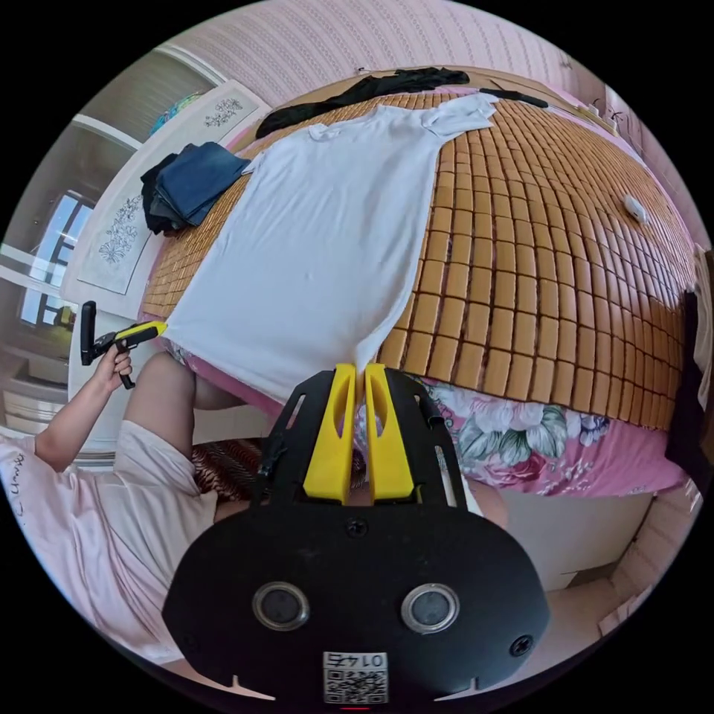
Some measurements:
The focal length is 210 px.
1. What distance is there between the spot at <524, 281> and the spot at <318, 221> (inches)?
11.3 in
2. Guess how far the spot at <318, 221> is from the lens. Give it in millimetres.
270 mm
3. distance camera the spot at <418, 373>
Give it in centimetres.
20.1 cm
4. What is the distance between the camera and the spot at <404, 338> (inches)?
8.3 in
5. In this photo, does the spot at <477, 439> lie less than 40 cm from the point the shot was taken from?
Yes
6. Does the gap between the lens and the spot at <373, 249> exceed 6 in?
Yes
